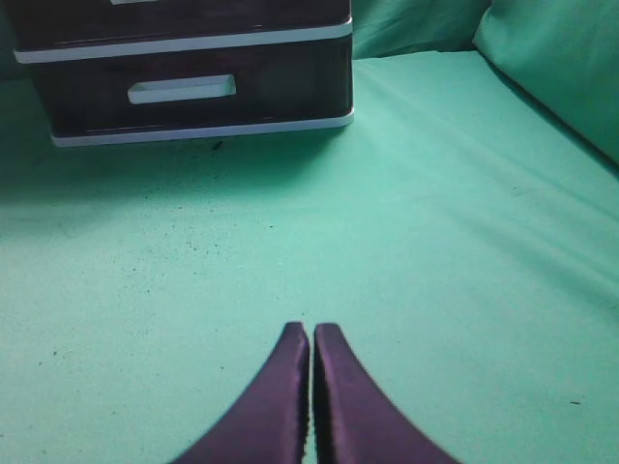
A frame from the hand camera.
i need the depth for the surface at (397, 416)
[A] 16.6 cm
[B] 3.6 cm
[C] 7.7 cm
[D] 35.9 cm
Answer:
C
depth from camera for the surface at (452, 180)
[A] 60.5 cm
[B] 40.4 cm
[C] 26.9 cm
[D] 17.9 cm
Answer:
B
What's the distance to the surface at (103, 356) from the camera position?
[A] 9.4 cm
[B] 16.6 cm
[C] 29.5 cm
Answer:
C
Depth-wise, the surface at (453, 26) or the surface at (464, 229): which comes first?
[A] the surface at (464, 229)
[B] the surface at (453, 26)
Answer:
A
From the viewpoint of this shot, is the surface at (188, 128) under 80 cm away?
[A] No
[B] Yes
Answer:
B
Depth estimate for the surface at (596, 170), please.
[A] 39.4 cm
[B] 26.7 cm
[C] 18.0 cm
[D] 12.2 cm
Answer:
A
